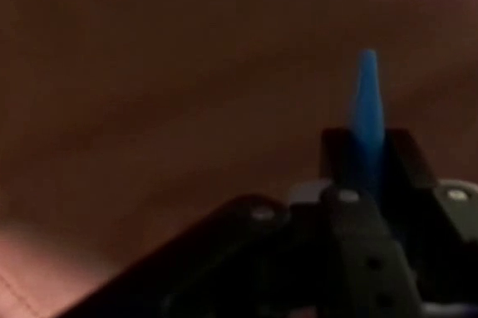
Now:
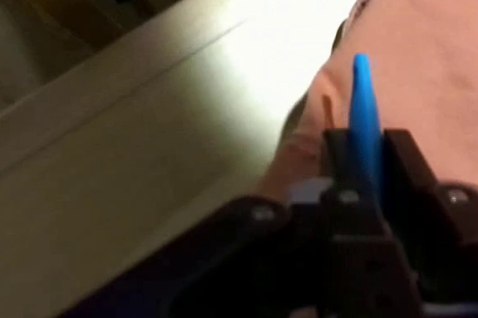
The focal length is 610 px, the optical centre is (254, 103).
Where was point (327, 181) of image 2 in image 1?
on the gripper
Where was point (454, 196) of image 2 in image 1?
on the gripper
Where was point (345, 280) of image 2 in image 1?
on the gripper
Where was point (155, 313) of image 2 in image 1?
on the gripper
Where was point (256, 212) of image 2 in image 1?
on the gripper
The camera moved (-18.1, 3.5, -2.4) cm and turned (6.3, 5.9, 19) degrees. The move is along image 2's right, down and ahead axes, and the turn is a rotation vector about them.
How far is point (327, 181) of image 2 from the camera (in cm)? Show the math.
Match in image 1: it moves with the camera, so can't triangulate
Depth by eye ≈ 14.7 cm
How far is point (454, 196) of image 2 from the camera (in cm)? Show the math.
Match in image 1: it moves with the camera, so can't triangulate
Depth by eye ≈ 12.8 cm
